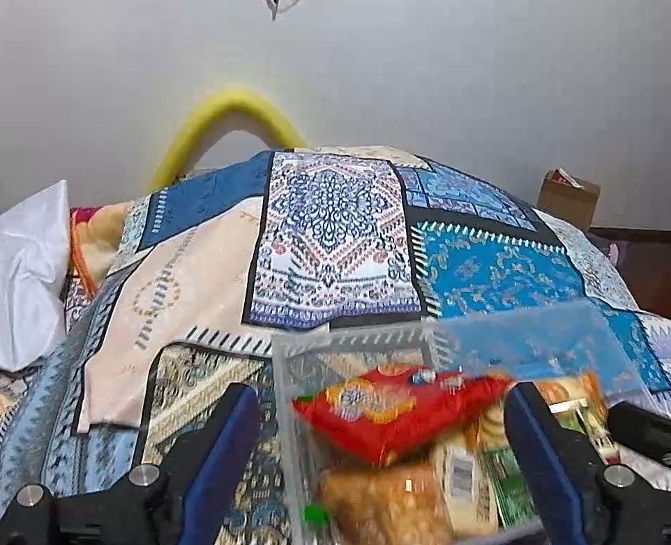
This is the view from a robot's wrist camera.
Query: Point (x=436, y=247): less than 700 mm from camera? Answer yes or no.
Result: yes
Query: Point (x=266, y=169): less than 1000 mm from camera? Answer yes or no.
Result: yes
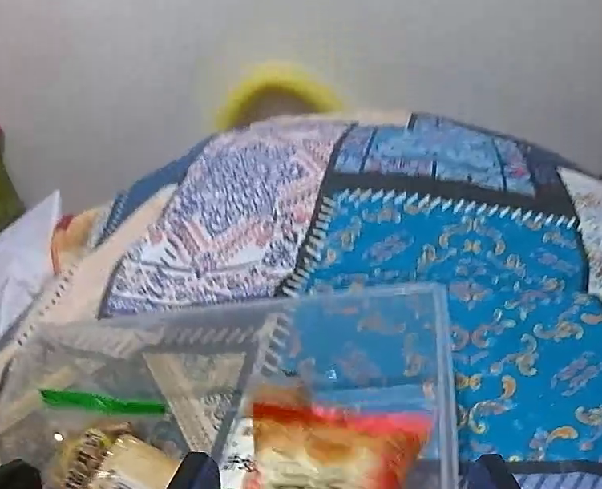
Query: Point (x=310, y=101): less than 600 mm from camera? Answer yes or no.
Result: no
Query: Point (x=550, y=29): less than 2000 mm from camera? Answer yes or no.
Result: yes
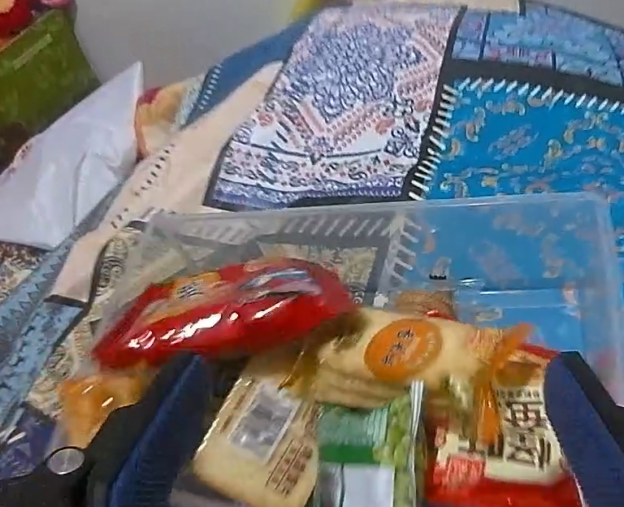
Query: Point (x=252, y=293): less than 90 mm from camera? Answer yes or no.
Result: no
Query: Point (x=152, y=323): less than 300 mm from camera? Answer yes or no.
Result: yes
